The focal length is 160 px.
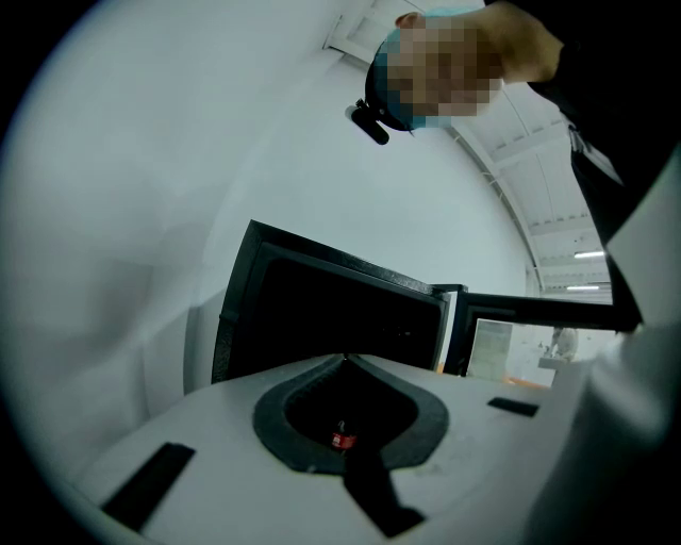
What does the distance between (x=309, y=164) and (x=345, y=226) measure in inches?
10.56

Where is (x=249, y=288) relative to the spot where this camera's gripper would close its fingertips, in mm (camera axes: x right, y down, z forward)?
(-108, -35, 50)

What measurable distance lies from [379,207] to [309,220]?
0.322 m

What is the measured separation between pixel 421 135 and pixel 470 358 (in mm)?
1274

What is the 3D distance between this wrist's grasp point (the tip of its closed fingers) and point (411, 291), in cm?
14.8

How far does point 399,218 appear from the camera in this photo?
707mm

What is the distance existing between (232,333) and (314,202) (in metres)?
0.491

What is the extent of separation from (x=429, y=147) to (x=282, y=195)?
3.458ft

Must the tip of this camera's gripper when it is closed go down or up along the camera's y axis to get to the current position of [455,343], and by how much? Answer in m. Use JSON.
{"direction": "down", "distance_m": 0.076}

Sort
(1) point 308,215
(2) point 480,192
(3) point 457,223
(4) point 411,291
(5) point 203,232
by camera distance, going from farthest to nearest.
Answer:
(2) point 480,192 → (3) point 457,223 → (1) point 308,215 → (5) point 203,232 → (4) point 411,291

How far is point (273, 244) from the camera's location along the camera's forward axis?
174 mm

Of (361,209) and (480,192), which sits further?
(480,192)

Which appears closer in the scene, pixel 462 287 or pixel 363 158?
pixel 462 287

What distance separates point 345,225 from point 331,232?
66mm

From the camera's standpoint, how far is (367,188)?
631mm

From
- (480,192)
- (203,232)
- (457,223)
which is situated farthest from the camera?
(480,192)

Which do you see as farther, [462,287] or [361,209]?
[361,209]

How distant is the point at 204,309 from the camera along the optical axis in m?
0.373

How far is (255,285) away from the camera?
0.535 ft

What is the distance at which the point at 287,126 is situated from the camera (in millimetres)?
474

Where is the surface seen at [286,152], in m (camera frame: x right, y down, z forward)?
(-0.195, -0.426, 0.480)

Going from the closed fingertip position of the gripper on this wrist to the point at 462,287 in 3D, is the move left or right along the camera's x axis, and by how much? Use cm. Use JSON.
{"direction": "right", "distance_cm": 21.5}

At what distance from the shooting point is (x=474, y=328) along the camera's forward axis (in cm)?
23.1

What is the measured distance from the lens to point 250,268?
161 millimetres

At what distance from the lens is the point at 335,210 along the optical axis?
22.30 inches

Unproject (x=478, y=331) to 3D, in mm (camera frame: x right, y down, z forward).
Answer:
(248, 109, 230)

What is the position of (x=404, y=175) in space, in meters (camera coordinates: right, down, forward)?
(0.330, -0.506, 0.732)
